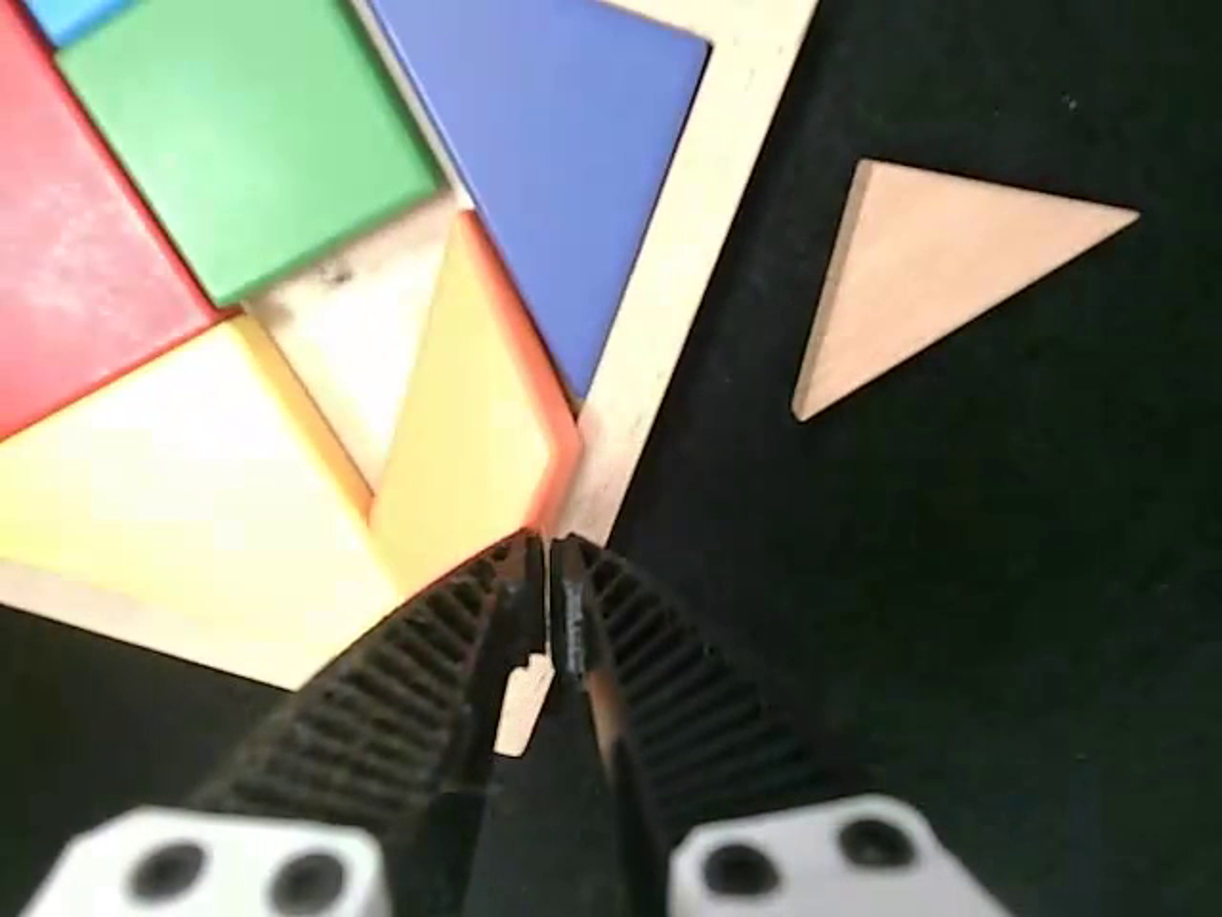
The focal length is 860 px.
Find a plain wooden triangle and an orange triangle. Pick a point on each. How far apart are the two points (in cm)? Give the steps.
Plain wooden triangle: pixel (917, 268), depth ≈ 11.5 cm
Orange triangle: pixel (468, 430), depth ≈ 12.5 cm
Offset across the image ≈ 6.5 cm
Depth offset = 12.5 - 11.5 = 1.0 cm
Total distance = sqrt(offset across the image^2 + depth offset^2) = sqrt(6.5^2 + 1.0^2) = 6.6 cm
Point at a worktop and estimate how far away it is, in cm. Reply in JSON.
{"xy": [955, 633], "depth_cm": 13.9}
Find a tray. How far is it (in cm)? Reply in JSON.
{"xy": [659, 365], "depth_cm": 12.4}
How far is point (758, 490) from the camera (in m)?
0.13
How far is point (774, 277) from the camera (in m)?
0.12
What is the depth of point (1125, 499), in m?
0.13
